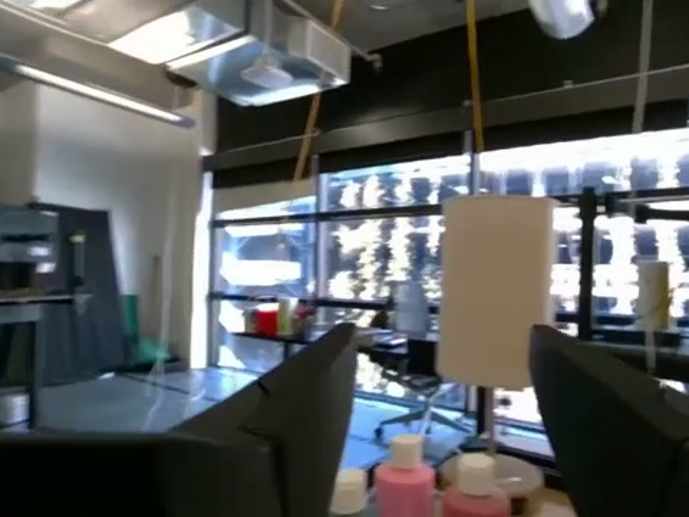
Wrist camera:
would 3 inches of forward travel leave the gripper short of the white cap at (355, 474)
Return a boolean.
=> true
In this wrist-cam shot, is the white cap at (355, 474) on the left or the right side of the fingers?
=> Left.
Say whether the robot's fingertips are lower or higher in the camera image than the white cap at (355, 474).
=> In the camera image, the robot's fingertips appear higher than the white cap at (355, 474).
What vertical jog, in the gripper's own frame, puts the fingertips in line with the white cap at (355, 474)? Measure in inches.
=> 7.8 inches down relative to the gripper axis.
